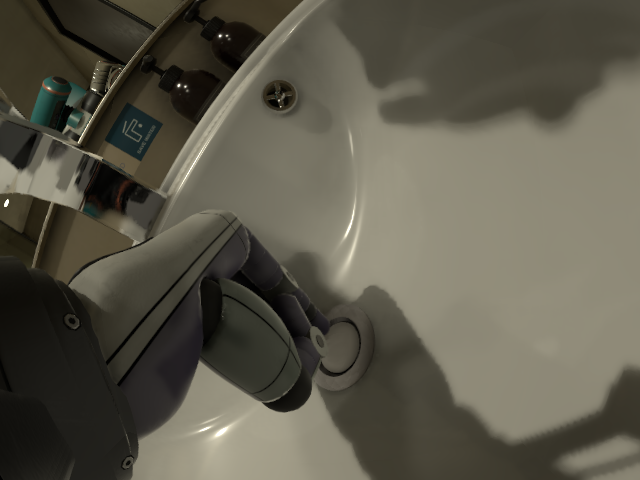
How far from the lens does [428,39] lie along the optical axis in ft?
0.435

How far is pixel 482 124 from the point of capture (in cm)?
13.0

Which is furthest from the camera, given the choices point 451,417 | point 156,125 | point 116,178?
point 156,125

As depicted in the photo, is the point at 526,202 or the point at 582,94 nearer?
the point at 582,94

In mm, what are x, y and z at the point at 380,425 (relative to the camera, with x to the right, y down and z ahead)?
(34, 104, 133)

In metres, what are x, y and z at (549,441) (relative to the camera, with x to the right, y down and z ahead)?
(0.087, 0.077, 0.063)

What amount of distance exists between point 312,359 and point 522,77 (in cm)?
16.8

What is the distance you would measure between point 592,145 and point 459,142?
3.18 inches

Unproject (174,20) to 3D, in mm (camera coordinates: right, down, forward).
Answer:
(-196, -295, 265)

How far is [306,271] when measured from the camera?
21.8 centimetres

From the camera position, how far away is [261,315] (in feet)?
0.277

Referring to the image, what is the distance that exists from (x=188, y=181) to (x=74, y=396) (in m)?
0.172

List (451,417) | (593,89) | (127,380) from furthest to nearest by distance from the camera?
(451,417)
(593,89)
(127,380)

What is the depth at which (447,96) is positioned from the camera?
5.68 inches

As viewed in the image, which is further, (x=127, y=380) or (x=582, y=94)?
(x=582, y=94)

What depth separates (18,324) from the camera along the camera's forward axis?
0.080ft

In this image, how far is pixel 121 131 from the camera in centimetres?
27.8

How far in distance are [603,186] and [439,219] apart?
97 millimetres

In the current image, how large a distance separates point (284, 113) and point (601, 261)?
207 millimetres

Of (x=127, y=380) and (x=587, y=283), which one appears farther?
(x=587, y=283)

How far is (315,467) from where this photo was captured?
0.466 feet

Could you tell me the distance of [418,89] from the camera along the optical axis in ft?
0.520

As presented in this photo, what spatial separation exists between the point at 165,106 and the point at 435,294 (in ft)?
1.198
